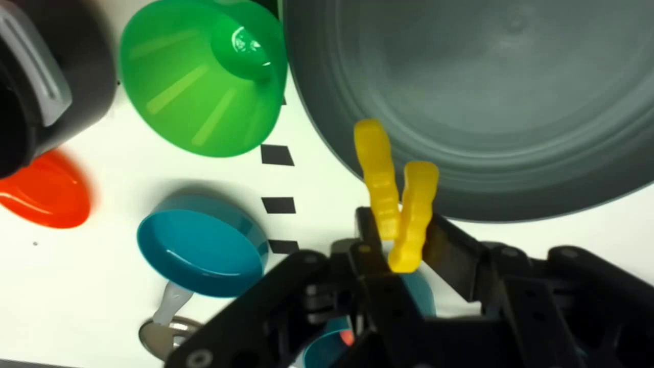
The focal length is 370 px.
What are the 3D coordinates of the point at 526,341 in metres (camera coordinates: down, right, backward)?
(0.032, 0.040, -0.077)

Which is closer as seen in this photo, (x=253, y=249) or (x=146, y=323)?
(x=253, y=249)

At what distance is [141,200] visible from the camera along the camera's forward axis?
335mm

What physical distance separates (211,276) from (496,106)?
0.292 metres

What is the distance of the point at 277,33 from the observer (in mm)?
189

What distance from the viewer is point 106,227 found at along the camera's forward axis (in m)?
0.363

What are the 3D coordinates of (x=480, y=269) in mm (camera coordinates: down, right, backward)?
(26, 47, -115)

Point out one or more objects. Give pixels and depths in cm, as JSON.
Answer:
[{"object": "green cup", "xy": [204, 81], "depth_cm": 22.3}]

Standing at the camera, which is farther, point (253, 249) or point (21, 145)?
point (253, 249)

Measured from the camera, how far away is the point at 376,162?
0.511 ft

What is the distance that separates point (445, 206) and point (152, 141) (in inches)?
8.96

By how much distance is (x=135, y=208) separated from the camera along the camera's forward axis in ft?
1.124

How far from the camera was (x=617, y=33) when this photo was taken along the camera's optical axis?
20.9 cm

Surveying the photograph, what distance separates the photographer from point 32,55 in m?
0.175

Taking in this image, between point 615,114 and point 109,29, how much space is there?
0.323 metres

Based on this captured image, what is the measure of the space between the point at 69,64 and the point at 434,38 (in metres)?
0.206

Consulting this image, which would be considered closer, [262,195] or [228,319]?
[228,319]

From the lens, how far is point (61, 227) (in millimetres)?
352
